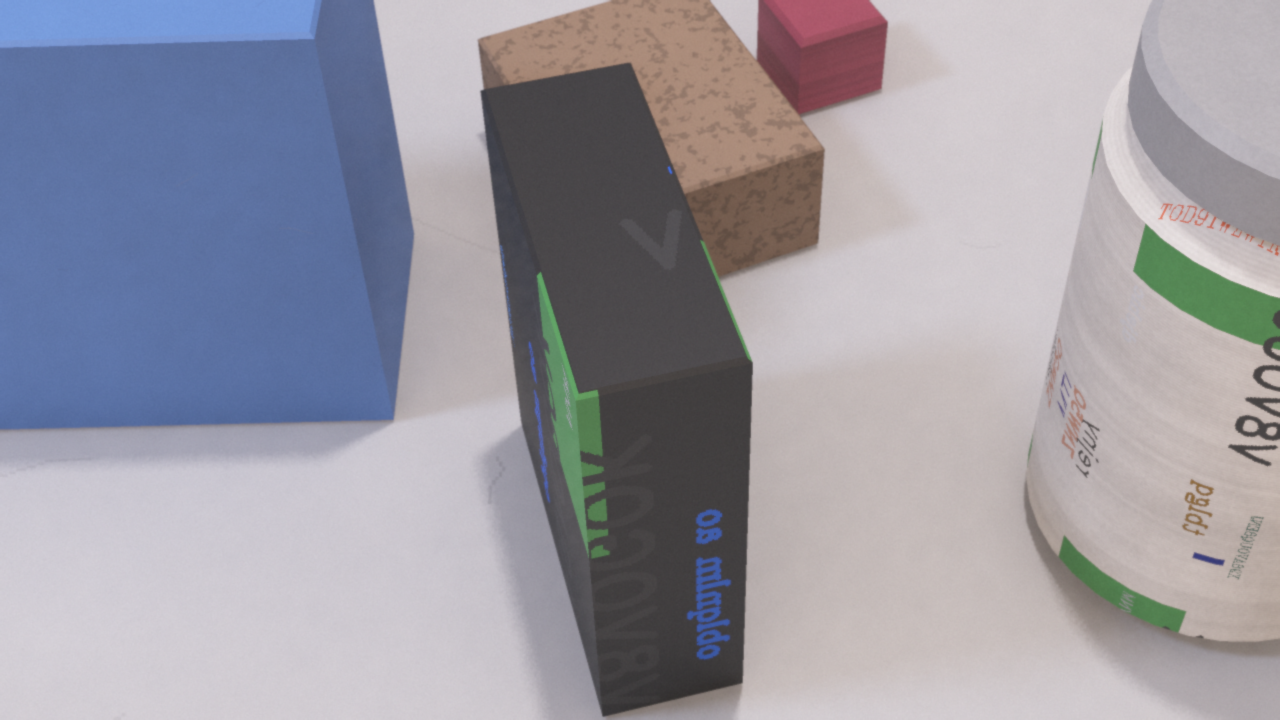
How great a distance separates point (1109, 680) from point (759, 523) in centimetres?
7.0

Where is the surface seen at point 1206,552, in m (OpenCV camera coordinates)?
(0.094, 0.032, 0.288)

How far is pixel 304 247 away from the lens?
1.031 ft

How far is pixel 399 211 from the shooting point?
365 millimetres

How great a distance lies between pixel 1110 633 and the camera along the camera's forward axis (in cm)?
31.4

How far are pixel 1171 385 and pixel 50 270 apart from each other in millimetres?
197

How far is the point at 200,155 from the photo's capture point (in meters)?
0.298

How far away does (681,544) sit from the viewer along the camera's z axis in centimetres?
27.2

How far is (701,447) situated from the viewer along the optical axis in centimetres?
25.5

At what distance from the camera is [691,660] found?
0.298 m

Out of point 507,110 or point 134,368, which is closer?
point 507,110

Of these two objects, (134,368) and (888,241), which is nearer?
(134,368)

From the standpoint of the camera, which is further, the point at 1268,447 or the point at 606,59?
the point at 606,59

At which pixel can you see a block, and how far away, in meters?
[821,49], 0.397 meters

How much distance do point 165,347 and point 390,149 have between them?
0.061 meters

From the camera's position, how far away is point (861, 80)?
41.0 centimetres

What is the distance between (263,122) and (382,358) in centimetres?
6.2

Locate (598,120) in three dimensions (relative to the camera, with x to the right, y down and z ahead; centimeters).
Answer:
(-0.7, -3.8, 27.9)
